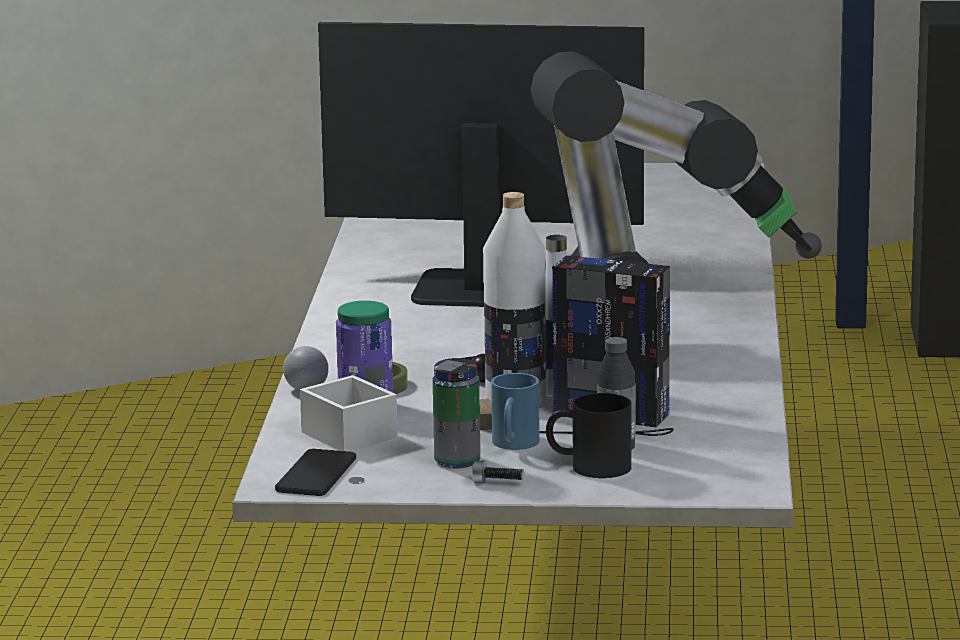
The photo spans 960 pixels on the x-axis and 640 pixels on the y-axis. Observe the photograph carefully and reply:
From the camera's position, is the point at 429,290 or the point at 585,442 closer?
the point at 585,442

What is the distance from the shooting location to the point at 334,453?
406.5 cm

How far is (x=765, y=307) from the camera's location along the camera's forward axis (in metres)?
4.67

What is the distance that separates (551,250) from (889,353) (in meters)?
2.88

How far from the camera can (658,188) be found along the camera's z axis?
209.59 inches

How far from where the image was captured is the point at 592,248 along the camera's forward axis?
436.2 centimetres

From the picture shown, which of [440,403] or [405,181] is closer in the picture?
[440,403]

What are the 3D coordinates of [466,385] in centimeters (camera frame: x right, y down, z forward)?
(-1.8, 8.8, 398.6)

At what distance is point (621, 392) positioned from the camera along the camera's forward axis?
404.7 cm

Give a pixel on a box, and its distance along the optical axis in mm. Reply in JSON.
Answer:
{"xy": [606, 313], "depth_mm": 4139}

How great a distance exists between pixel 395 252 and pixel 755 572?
1206 millimetres

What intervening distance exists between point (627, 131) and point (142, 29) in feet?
8.37

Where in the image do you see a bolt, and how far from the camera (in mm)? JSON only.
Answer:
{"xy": [494, 472], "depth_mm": 3962}

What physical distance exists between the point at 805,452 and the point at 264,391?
1277mm

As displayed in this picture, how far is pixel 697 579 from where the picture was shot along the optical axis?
574.2 cm

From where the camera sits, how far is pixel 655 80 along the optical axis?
7335 millimetres

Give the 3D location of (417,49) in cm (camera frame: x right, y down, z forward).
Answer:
(-9.8, -42.6, 465.7)

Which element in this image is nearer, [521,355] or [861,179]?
[521,355]

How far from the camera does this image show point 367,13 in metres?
6.91
